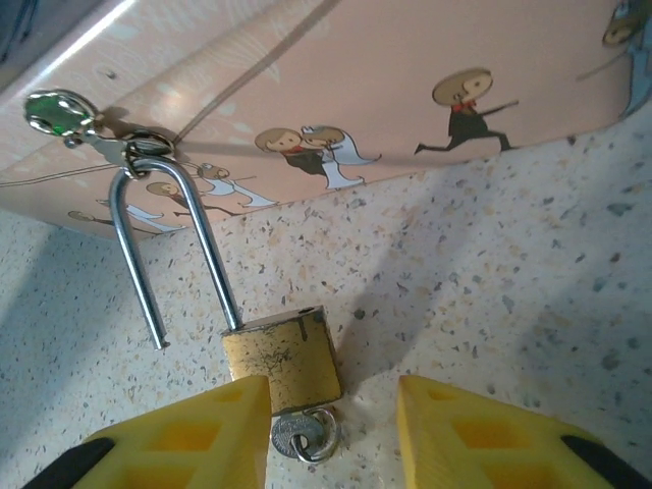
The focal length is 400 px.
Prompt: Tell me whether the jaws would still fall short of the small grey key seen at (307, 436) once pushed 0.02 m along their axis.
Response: nope

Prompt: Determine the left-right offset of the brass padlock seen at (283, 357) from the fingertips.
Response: left: 1.3 cm

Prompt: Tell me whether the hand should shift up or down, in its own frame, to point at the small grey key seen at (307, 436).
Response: down

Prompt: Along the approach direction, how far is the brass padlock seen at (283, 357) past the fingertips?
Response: 1.4 cm

